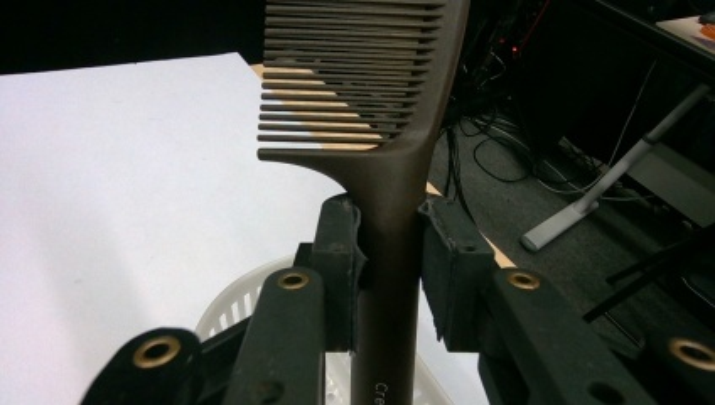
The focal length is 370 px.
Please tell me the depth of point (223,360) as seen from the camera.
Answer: Close to 6.4 cm.
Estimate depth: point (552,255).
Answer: Depth: 127.2 cm.
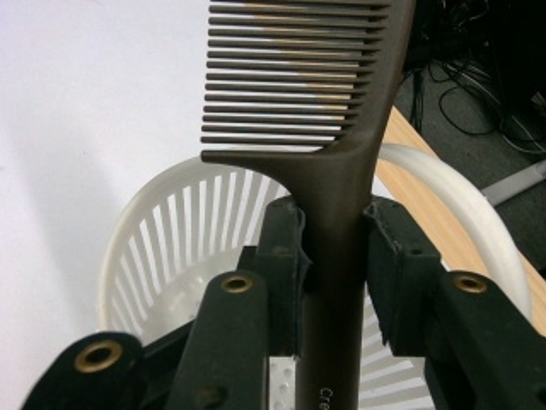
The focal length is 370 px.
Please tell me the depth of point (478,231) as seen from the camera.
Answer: Close to 9.3 cm.
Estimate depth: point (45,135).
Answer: Depth: 24.2 cm.
